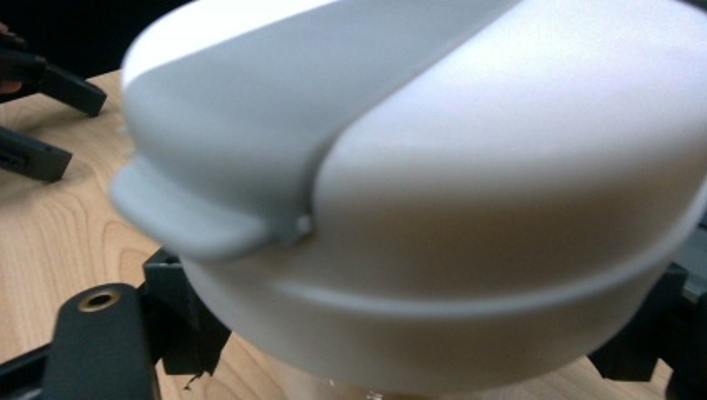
Query: Camera distance of point (34,215)?
1: 8.0 inches
2: 3.8 inches
3: 5.5 inches
Result: 1: 8.0 inches
Query: Camera distance of point (57,160)?
1: 18.7 inches
2: 8.5 inches
3: 3.9 inches
Result: 2: 8.5 inches
Query: Camera distance of point (185,342)?
1: 3.0 inches
2: 1.9 inches
Result: 1: 3.0 inches
Query: Camera distance of point (132,257)?
1: 13.0 inches
2: 6.9 inches
Result: 2: 6.9 inches
Query: Camera distance of point (94,179)?
1: 19.2 inches
2: 9.0 inches
3: 40.9 inches
Result: 2: 9.0 inches
Query: Camera distance of point (157,277)?
1: 13.3 inches
2: 6.1 inches
3: 2.8 inches
Result: 3: 2.8 inches
Query: how far away is point (94,179) from point (34,215)
1: 2.8 inches
2: 1.5 inches
Result: 2: 1.5 inches
Query: Point (654,305) is how far from the camera?
1: 1.4 inches
2: 2.7 inches
Result: 2: 2.7 inches
